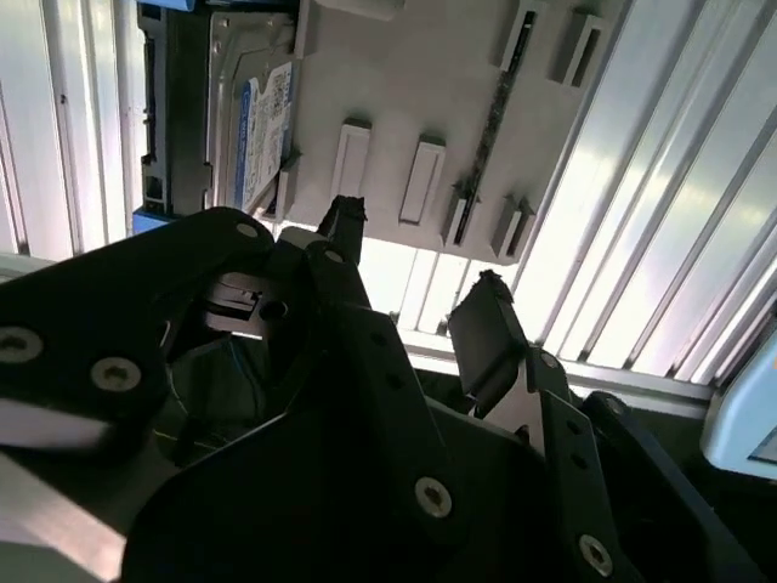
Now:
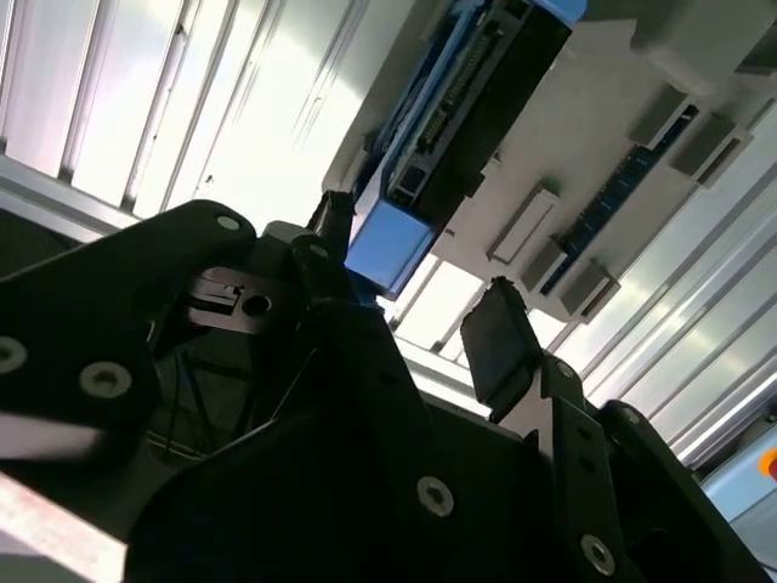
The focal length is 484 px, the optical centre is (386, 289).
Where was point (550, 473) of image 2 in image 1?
on the gripper
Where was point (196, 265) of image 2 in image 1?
on the gripper
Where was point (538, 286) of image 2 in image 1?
[450, 236]
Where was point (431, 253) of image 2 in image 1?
hidden
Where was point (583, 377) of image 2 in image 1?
[555, 314]
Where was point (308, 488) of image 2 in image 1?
on the gripper
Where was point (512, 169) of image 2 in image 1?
[392, 133]
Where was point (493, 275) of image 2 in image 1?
[414, 238]
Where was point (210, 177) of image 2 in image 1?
hidden
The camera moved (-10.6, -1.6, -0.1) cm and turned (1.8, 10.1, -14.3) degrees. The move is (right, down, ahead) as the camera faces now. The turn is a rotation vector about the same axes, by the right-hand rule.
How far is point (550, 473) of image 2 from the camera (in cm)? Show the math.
Same point in image 1: it moves with the camera, so can't triangulate
Estimated depth: about 8.1 cm
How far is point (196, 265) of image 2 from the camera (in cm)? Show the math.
Same point in image 1: it moves with the camera, so can't triangulate
Estimated depth: about 8.8 cm
